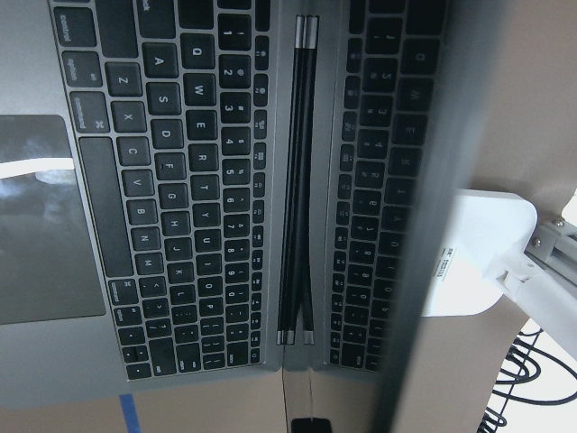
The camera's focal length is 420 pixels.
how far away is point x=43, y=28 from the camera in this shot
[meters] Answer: approx. 0.201 meters
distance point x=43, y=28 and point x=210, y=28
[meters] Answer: approx. 0.080 meters
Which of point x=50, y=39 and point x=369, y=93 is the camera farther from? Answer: point x=369, y=93
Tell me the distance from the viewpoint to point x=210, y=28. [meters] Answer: approx. 0.217 meters
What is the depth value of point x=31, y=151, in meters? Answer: approx. 0.226 meters
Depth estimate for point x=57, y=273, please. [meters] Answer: approx. 0.263 meters
